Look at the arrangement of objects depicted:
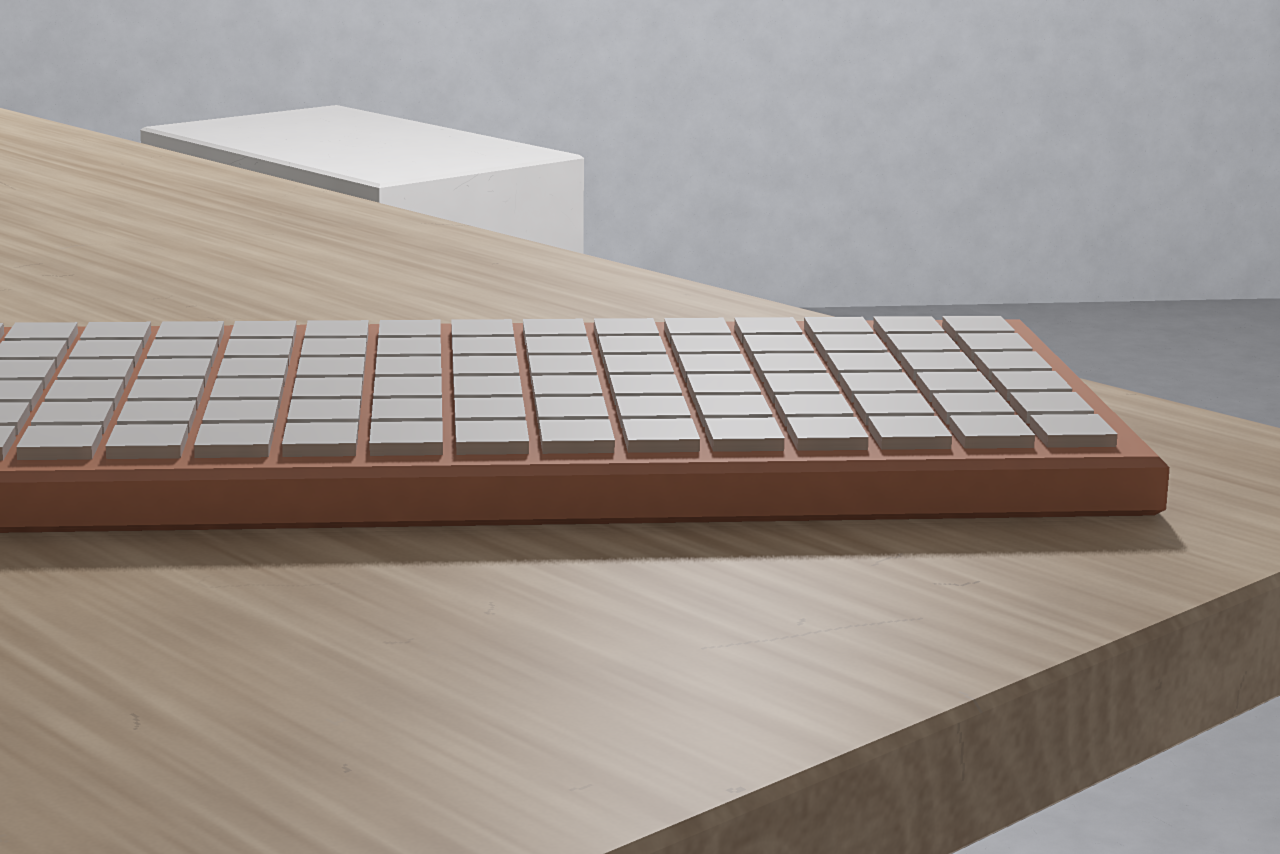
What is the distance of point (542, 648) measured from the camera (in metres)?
0.434

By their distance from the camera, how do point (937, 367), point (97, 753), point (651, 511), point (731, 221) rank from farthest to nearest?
point (731, 221) > point (937, 367) > point (651, 511) > point (97, 753)

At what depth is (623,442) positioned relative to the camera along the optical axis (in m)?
0.515

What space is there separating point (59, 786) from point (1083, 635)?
195 mm

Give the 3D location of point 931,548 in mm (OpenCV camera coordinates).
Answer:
(63, 26, 492)

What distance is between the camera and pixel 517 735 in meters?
0.396

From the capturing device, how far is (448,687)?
1.364 feet

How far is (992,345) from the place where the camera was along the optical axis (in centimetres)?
59.1

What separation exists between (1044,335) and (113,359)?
335.9 cm

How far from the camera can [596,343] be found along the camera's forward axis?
599mm

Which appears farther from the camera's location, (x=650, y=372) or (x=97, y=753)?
(x=650, y=372)

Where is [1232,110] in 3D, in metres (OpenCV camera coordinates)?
(1.036, -0.553, 3.995)

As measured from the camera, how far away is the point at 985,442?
0.514 meters

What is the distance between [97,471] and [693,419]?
0.447ft

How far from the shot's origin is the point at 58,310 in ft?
2.240

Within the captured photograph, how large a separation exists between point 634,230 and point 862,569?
3446 mm

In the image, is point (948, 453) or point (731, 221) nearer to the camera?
point (948, 453)

